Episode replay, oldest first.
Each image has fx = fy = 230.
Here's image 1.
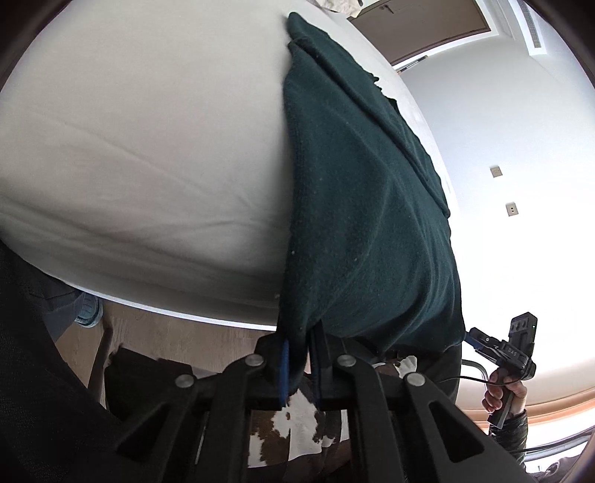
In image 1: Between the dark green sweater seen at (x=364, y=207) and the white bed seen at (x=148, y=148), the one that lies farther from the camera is the dark green sweater.
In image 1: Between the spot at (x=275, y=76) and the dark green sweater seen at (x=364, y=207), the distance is 0.135 m.
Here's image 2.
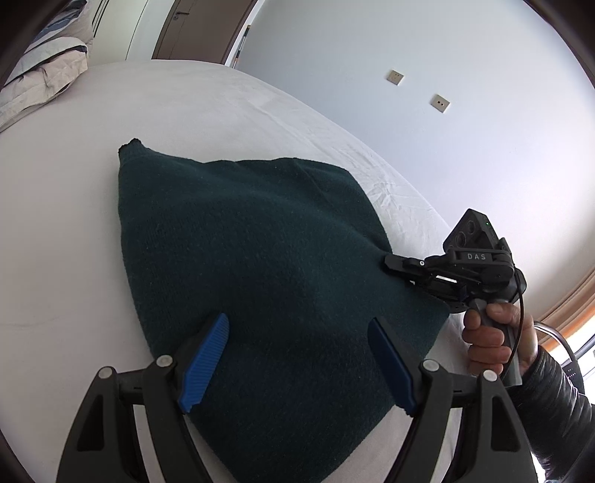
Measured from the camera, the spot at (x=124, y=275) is 0.127 m away.
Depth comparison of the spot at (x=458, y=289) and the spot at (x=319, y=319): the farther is the spot at (x=458, y=289).
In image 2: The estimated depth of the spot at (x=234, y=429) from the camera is 0.086 m.
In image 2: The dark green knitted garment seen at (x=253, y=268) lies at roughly 0.131 m from the camera.
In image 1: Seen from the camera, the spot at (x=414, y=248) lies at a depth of 0.222 m.
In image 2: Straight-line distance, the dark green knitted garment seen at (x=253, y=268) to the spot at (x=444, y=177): 1.409 m.
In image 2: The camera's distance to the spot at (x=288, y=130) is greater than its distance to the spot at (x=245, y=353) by 0.312 m.
